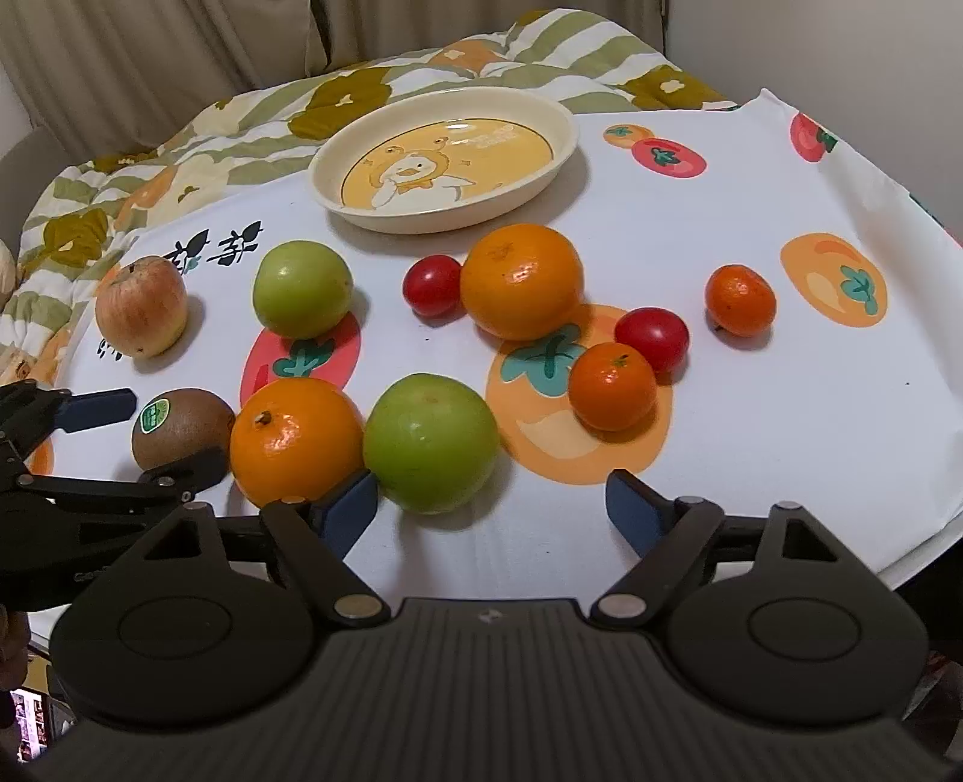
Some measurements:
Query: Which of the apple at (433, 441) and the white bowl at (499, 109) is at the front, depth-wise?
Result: The apple
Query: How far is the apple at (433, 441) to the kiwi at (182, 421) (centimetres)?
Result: 13.1 cm
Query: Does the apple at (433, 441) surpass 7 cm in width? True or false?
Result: False
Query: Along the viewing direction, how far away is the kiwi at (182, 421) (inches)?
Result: 7.0 in
